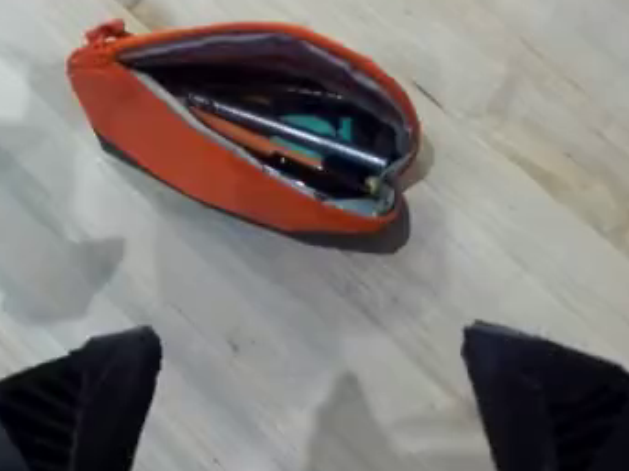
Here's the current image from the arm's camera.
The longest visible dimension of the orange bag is eight inches.
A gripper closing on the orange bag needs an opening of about four inches.
